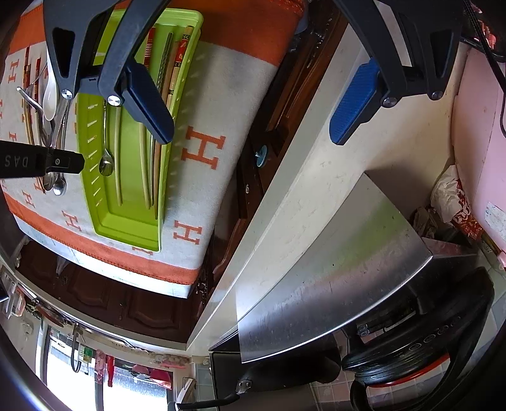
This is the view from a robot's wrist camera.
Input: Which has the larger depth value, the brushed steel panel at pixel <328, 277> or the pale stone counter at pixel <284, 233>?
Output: pale stone counter
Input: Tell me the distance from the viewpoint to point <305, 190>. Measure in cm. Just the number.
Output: 14.7
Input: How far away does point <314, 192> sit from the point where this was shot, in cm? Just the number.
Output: 14.9
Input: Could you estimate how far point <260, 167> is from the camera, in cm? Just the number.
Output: 30.5
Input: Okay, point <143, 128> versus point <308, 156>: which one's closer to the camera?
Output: point <308, 156>
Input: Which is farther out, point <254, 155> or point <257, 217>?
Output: point <254, 155>
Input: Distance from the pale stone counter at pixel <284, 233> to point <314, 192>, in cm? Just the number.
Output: 4.9
